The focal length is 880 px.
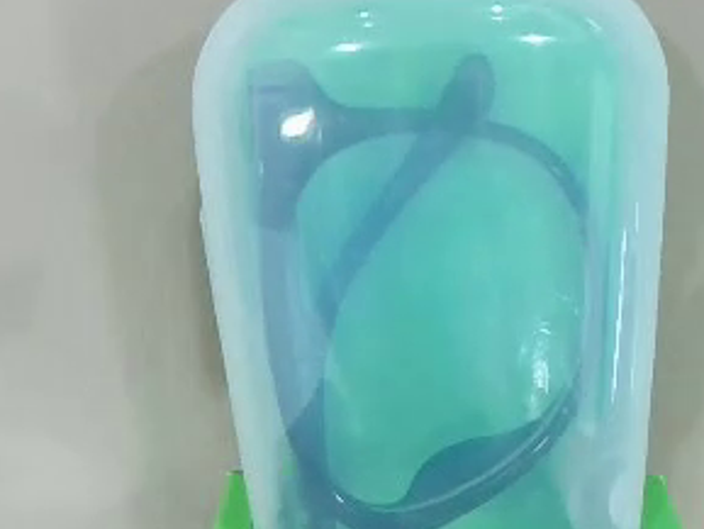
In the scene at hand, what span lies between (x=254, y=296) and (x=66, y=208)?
0.058 meters

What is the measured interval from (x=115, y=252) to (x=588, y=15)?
92 millimetres

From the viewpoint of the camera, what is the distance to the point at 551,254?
104 mm

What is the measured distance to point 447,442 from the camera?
0.111m

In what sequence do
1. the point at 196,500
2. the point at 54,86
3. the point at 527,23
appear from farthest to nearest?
the point at 196,500
the point at 54,86
the point at 527,23

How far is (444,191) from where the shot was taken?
10.3cm

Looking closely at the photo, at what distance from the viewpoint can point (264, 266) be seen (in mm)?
108

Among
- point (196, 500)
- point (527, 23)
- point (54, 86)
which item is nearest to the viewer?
point (527, 23)

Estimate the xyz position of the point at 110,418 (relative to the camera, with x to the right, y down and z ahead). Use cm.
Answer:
(-4.7, 2.9, 16.4)

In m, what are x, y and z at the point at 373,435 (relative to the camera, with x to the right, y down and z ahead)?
(0.003, 0.022, 0.112)

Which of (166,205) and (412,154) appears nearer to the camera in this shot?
(412,154)

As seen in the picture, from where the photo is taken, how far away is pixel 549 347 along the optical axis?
0.352 feet

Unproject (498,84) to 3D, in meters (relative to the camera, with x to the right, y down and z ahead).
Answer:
(0.017, -0.021, 0.100)

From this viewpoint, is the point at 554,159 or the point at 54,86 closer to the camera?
the point at 554,159

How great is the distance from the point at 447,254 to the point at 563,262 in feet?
0.047

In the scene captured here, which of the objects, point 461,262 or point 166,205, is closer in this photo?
point 461,262

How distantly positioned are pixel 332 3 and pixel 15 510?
5.01 inches

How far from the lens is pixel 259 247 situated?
0.107m

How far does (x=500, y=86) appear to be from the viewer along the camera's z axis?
3.94 inches

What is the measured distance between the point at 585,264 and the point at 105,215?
86 mm

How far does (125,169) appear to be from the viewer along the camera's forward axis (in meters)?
0.148

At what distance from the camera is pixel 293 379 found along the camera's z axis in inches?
4.37
